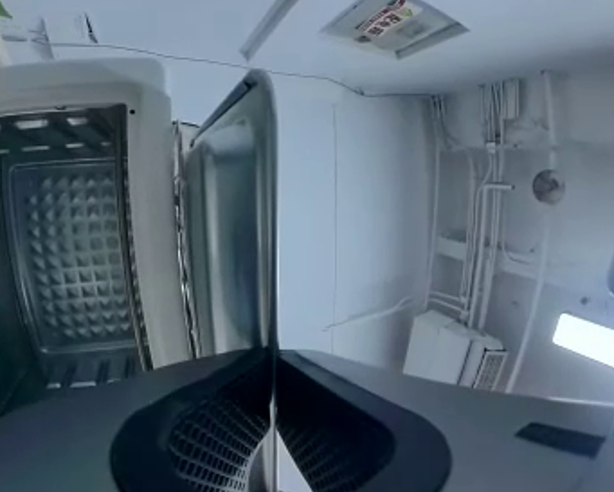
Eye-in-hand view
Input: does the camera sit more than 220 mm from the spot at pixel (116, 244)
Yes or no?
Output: Yes.
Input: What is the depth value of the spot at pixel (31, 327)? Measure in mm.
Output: 295 mm, roughly.
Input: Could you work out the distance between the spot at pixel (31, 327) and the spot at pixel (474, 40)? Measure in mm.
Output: It's about 1869 mm.
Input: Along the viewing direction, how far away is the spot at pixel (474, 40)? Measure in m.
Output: Roughly 1.037 m from the viewpoint.
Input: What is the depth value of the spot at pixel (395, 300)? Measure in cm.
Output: Its depth is about 240.8 cm.
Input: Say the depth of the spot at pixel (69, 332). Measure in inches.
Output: It's about 13.2 in away.
